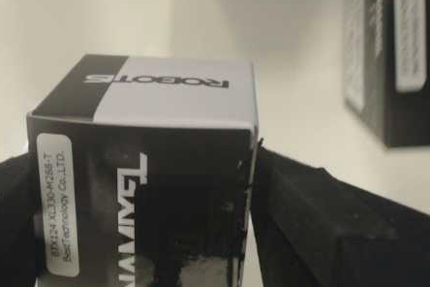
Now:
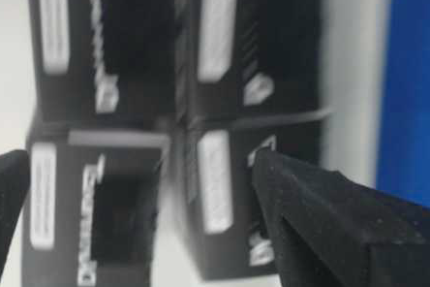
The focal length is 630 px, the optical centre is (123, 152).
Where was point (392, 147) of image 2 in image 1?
out of view
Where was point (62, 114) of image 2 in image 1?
out of view
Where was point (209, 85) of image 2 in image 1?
out of view
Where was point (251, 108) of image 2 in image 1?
out of view
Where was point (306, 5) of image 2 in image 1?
out of view
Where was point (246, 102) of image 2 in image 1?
out of view
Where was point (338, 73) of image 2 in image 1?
out of view
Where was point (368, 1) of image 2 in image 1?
out of view
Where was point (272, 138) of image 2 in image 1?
out of view
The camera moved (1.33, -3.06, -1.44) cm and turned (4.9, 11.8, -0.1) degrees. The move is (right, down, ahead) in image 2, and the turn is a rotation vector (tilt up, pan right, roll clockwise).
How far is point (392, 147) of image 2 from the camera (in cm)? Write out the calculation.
In image 1: out of view, so can't triangulate
Depth ~ 28.1 cm
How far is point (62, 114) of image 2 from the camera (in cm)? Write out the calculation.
In image 1: out of view, so can't triangulate
Depth ~ 21.1 cm
